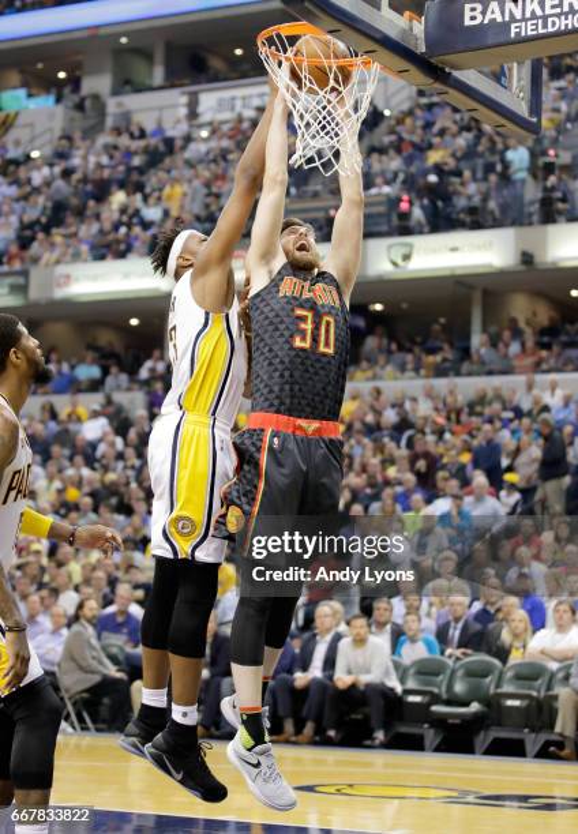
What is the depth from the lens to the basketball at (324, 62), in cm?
659.0
